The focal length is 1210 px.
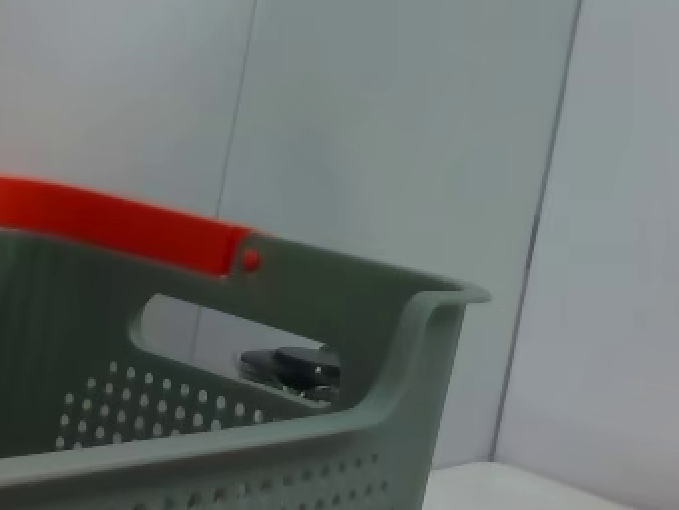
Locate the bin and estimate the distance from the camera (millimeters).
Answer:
[112,487], 280 millimeters

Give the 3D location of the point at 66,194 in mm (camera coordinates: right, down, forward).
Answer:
(-127, -28, 557)

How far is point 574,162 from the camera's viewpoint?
988 mm

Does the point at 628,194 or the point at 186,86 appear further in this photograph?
the point at 628,194

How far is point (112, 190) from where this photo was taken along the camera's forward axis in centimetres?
63.1

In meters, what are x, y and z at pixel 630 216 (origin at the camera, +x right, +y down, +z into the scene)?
(0.225, -0.031, 0.969)

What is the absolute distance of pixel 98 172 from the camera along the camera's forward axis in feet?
2.03

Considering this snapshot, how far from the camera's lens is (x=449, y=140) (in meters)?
0.88

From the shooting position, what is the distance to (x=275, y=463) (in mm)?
336

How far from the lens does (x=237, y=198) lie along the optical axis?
2.330 ft

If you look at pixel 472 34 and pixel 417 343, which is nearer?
pixel 417 343

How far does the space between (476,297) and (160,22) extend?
293 millimetres

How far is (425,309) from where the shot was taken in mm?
378

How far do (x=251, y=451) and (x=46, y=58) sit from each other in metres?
0.32

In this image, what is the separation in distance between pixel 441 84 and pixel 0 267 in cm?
39.8

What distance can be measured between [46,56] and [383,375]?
0.937 feet

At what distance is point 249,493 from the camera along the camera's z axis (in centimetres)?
32.7

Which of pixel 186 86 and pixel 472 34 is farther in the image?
pixel 472 34
